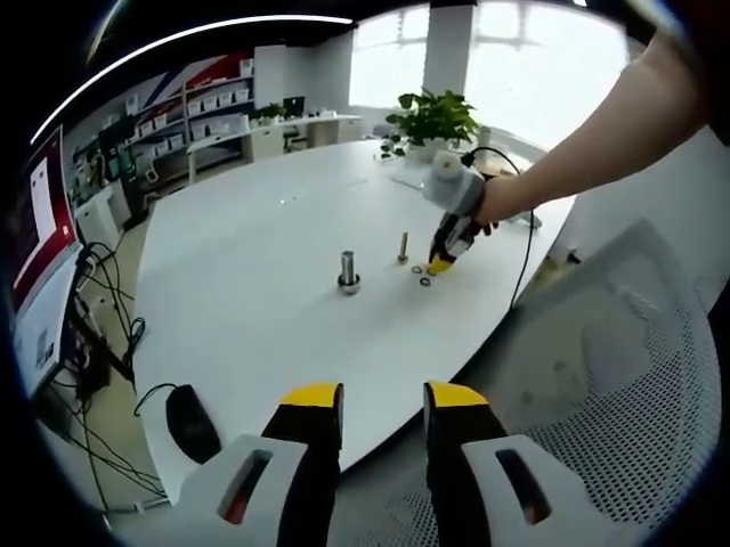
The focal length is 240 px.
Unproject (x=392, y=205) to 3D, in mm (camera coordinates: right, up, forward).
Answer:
(37, 191, 619)

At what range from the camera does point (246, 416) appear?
0.721 feet

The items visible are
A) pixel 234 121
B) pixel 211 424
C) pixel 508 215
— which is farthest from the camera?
pixel 234 121

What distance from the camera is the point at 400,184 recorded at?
2.464 ft

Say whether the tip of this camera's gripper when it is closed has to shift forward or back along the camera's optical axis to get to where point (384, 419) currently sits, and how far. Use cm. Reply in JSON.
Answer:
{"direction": "forward", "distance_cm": 11.4}

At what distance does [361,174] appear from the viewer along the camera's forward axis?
0.798 m

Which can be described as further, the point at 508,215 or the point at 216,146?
the point at 216,146

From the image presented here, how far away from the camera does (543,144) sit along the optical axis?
177.3 centimetres

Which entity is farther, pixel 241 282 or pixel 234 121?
pixel 234 121

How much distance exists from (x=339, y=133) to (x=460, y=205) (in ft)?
11.214

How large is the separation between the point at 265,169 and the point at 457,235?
0.902 meters

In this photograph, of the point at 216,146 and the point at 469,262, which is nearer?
the point at 469,262

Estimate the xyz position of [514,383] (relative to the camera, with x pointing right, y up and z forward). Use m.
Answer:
(0.187, -0.145, 0.272)

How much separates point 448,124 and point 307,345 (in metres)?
0.996

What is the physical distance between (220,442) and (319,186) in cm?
70.7

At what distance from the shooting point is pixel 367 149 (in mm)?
1132

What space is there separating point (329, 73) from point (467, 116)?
14.430 ft

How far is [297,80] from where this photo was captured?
12.149 feet

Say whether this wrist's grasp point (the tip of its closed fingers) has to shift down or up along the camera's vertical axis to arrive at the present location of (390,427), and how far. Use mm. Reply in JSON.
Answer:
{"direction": "down", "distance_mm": 115}

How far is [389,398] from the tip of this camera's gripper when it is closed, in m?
0.162

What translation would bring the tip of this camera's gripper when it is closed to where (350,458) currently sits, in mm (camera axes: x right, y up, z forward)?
(-27, -140, 77)

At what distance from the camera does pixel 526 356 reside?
0.988ft

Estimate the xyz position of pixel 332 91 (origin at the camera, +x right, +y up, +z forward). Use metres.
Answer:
(-0.904, 3.616, 3.612)

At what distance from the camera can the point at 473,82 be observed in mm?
1857

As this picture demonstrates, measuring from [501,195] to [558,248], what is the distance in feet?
7.142

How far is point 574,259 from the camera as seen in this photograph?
5.725 feet

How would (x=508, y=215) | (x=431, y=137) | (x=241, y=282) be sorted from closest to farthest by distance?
(x=508, y=215)
(x=241, y=282)
(x=431, y=137)
